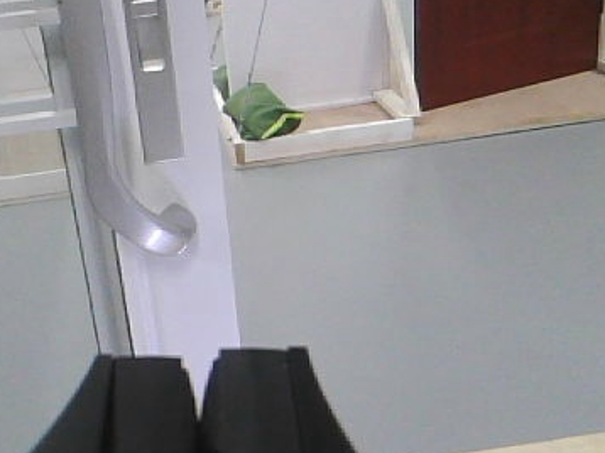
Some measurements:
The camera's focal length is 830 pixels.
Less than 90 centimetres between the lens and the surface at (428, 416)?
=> Nope.
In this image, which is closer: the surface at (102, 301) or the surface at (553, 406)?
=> It looks like the surface at (102, 301) is nearer.
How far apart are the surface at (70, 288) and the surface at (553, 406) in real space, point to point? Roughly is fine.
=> I get 129 centimetres.
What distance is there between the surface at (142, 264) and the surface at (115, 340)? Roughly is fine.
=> roughly 7 centimetres
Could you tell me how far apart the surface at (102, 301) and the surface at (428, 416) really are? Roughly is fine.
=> That's roughly 119 centimetres.
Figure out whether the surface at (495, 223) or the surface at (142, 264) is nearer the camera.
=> The surface at (142, 264) is closest.
